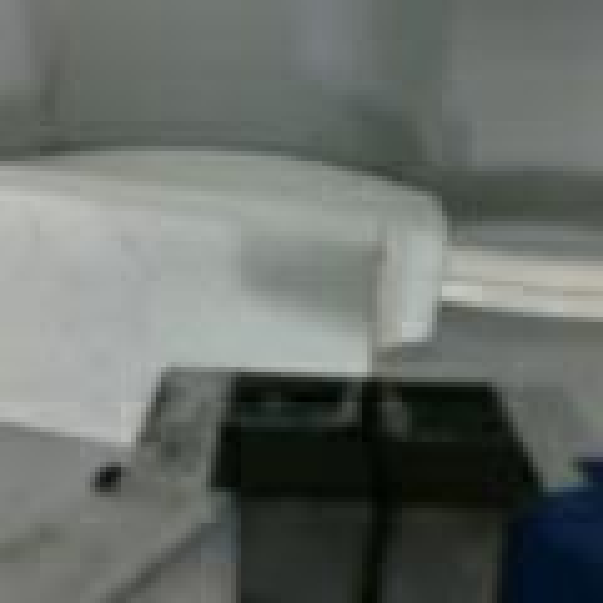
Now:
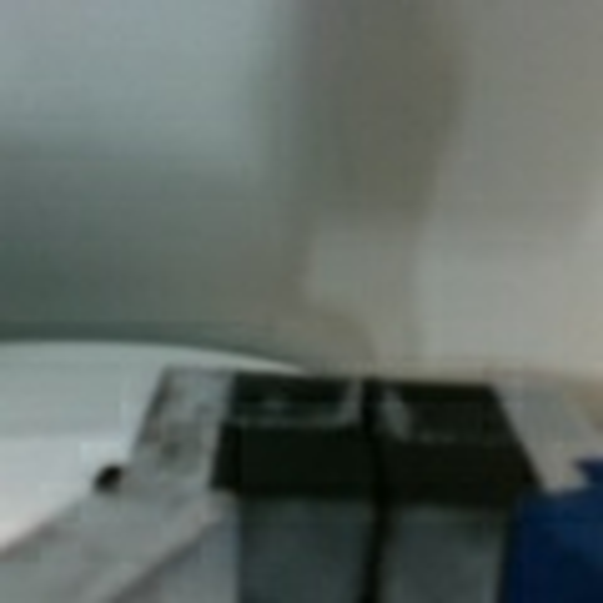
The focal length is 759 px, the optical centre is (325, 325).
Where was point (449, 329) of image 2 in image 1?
[493, 133]
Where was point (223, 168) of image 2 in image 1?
out of view
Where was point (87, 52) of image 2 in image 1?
out of view
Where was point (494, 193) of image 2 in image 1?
out of view
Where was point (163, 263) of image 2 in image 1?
[234, 73]
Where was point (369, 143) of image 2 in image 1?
out of view
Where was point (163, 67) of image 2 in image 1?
out of view
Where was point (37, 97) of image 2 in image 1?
out of view
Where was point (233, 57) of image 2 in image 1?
out of view
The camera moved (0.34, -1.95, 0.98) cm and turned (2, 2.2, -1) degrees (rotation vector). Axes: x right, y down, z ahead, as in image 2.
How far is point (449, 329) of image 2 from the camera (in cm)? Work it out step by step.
Same point in image 1: (493, 133)
Lens distortion: small
Corrected for the turn = (493, 133) rotated by (-2, -2.2, 1) degrees = (464, 165)
Disparity in y = 165 - 329 = -164 px
Pixels from centre = 165 - 325 = -160 px
Depth = (focal length * move down - pixels from centre * move ahead) / disparity = (759 * (-1.95) - (-160) * 0.98) / (-164) = (-1480.05 - (-156.8)) / (-164) = -1323.25 / (-164) = 8.1 cm
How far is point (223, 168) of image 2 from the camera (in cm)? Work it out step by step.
Same point in image 1: out of view, so can't triangulate
Estimated depth ~ 7.3 cm
